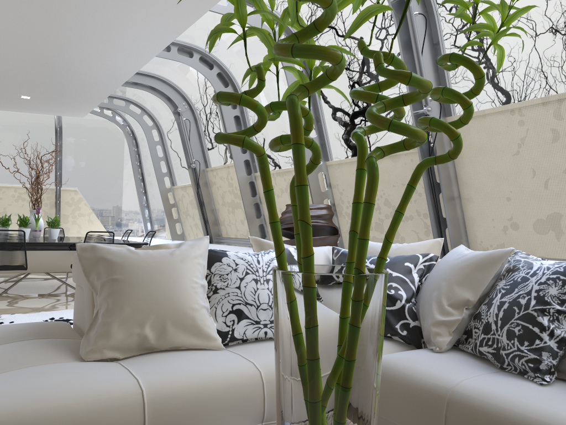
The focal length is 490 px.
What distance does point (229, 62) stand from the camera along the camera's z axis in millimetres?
6183

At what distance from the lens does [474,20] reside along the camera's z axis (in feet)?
3.01

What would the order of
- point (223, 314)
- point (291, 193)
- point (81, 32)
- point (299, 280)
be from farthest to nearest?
point (81, 32)
point (223, 314)
point (291, 193)
point (299, 280)

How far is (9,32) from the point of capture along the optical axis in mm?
4931

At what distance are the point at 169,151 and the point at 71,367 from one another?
297 inches

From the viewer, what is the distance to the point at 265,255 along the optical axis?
247cm

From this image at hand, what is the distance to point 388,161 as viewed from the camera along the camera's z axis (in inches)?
178

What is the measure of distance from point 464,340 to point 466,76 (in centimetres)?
231

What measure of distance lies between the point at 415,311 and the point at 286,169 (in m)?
3.69

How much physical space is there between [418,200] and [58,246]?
14.8 feet

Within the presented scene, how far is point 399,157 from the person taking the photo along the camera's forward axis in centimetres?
440

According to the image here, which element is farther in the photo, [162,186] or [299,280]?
[162,186]

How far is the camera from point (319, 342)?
0.76m

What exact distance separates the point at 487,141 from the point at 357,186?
3089mm

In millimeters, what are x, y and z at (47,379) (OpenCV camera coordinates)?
(-783, 556, 1631)

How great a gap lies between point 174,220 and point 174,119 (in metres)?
1.92

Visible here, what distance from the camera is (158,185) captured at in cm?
904

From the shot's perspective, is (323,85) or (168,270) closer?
(323,85)

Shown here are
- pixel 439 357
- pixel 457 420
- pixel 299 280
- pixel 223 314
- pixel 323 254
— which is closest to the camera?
pixel 299 280

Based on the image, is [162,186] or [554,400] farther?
[162,186]

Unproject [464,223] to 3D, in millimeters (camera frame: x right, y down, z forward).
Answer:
(1492, 89, 4041)

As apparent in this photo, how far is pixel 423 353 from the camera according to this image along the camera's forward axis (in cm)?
209

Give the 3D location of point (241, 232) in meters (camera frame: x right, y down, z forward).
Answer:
(-0.62, 0.29, 7.31)
